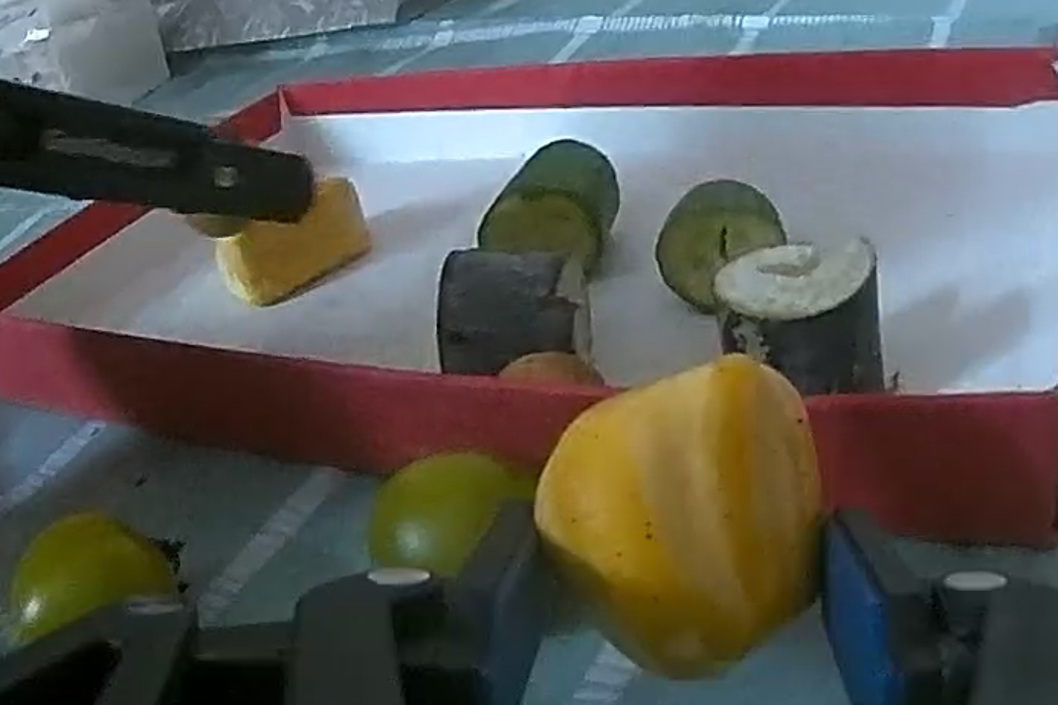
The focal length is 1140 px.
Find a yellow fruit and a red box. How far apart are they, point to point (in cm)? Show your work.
Yellow fruit: at (680, 507), depth ≈ 12.0 cm
Red box: at (967, 162), depth ≈ 34.6 cm
Difference in the image plane ≈ 10.4 cm
Depth difference = 34.6 − 12.0 = 22.6 cm
Total distance = √(difference in the image plane² + depth difference²) = √(10.4² + 22.6²) = 24.9 cm
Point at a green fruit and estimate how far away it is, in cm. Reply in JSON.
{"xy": [86, 562], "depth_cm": 18.1}
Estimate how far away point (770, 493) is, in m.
0.125
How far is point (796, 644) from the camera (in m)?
0.189
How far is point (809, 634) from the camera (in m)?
0.190
